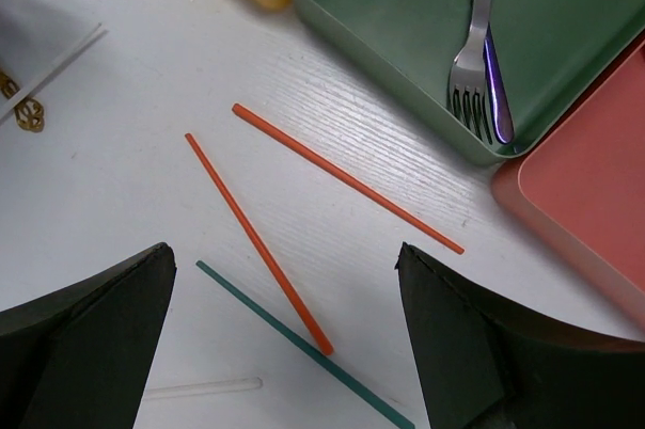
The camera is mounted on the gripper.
**How far must I translate sideways so my jaws align with the silver fork at (468, 89)?**
Looks like 11.3 centimetres to the right.

**How far ahead, along the approach direction, is the gold fork at (29, 111) from the gripper fingers?**
The gold fork at (29, 111): 18.6 centimetres.

**How far off is the green chopstick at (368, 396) from the hand's fingertips?**
Something like 18.2 centimetres.

**What's the approach distance from the fingertips to the silver fork at (468, 89)?**
Looks like 15.2 centimetres.

**am i left of the gold fork at (29, 111)
Answer yes or no.**
no

